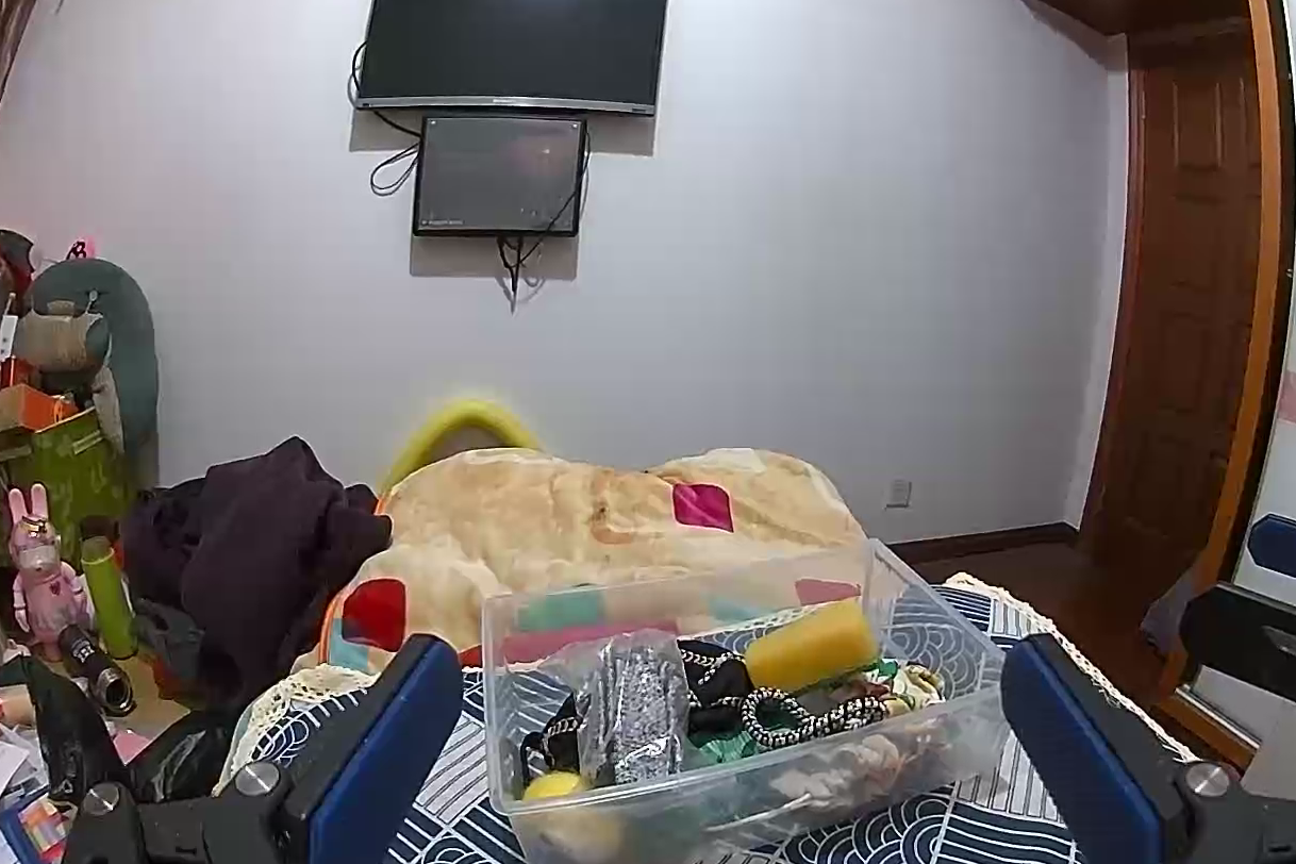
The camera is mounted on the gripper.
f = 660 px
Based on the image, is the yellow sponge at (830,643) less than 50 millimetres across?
yep
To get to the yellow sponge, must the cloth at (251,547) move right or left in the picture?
right
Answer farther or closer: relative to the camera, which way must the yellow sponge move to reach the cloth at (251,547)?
farther
